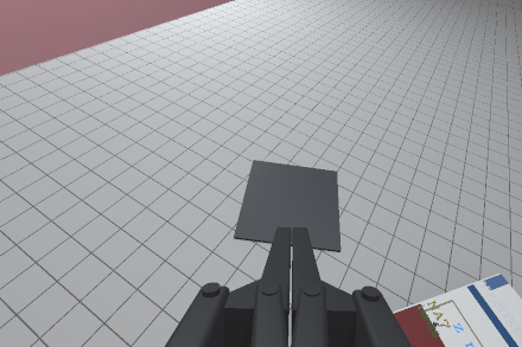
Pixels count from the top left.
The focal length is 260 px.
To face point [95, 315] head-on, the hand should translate 121 millimetres left and 60 millimetres down.
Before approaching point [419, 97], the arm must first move 184 millimetres right and 104 millimetres up.
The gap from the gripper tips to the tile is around 107 millimetres.
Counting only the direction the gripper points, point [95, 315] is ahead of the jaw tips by 30 millimetres.
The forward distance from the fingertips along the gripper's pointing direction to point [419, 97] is 279 millimetres.
